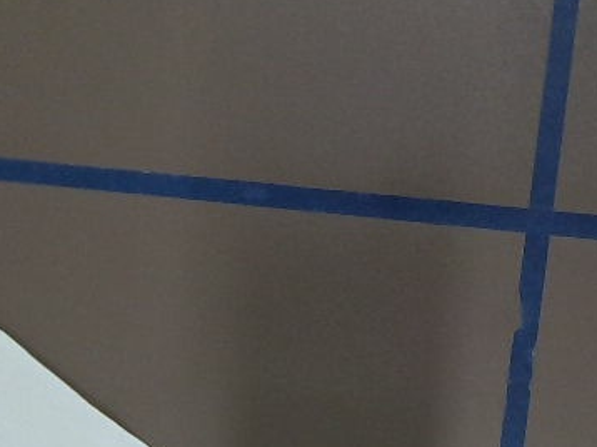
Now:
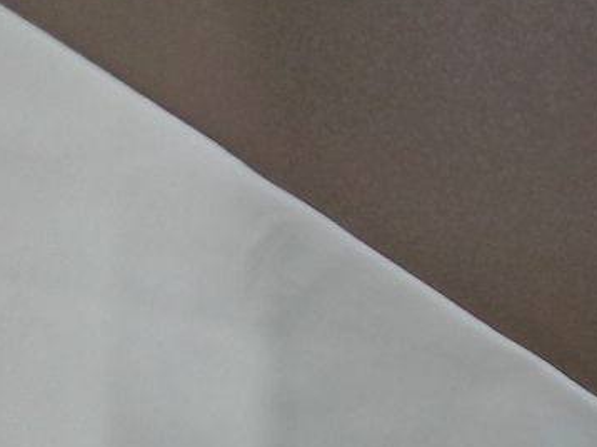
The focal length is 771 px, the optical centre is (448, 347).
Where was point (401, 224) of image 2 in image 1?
[60, 345]
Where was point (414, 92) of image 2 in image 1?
[68, 283]
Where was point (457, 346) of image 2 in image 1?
[83, 404]
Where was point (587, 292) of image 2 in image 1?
[142, 384]
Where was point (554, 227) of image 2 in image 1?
[129, 352]
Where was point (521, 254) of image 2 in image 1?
[113, 364]
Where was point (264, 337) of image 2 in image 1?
out of view
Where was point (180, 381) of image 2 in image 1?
out of view
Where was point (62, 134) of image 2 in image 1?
out of view
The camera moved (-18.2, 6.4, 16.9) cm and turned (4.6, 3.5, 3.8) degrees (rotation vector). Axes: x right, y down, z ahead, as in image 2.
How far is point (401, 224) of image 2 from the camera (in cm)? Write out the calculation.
In image 1: (60, 345)
Lens distortion: small
With the camera's turn undone = (60, 345) rotated by (-4.6, -3.5, -3.8) degrees = (0, 436)
Parallax in x = 0 - 401 = -401 px
Pixels from centre = 0 - 448 = -448 px
Depth = (focal length * move right - pixels from centre * move ahead) / parallax = (771 * (-18.2) - (-448) * 16.9) / (-401) = (-14032.2 - (-7571.2)) / (-401) = -6461 / (-401) = 16.1 cm
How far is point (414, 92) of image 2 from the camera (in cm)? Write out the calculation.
In image 1: (68, 283)
Lens distortion: small
With the camera's turn undone = (68, 283) rotated by (-4.6, -3.5, -3.8) degrees = (7, 372)
Parallax in x = 7 - 414 = -407 px
Pixels from centre = 7 - 448 = -441 px
Depth = (focal length * move right - pixels from centre * move ahead) / parallax = (771 * (-18.2) - (-441) * 16.9) / (-407) = (-14032.2 - (-7452.9)) / (-407) = -6579.3 / (-407) = 16.2 cm
